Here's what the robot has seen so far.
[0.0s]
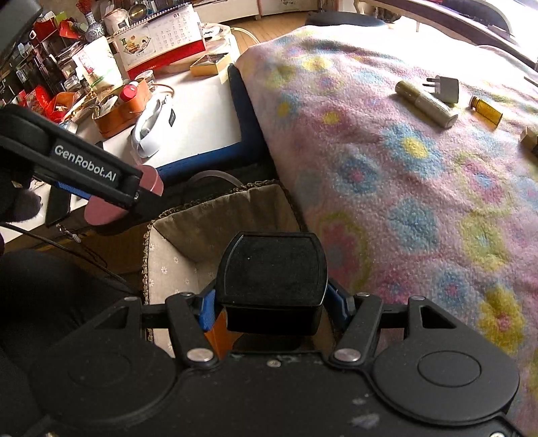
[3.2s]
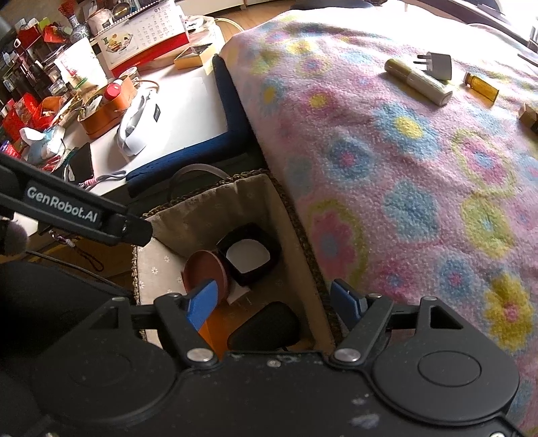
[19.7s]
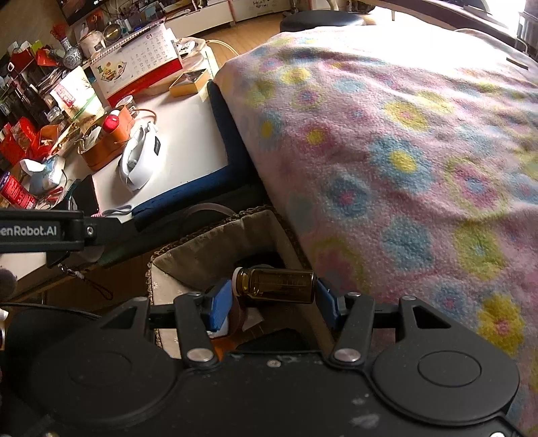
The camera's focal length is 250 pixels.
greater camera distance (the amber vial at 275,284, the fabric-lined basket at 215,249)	the fabric-lined basket
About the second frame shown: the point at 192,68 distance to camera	54 centimetres
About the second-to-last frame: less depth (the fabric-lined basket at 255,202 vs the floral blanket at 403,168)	the floral blanket
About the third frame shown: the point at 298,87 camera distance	33 centimetres
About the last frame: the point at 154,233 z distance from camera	41 centimetres
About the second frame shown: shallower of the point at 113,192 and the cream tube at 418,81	the cream tube at 418,81
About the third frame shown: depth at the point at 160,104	58 centimetres
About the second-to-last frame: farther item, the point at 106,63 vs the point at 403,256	the point at 106,63
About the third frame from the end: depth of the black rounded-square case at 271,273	12 centimetres
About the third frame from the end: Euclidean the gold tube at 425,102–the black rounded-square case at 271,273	26 centimetres
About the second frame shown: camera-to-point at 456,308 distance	13 centimetres
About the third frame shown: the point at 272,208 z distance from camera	30 centimetres
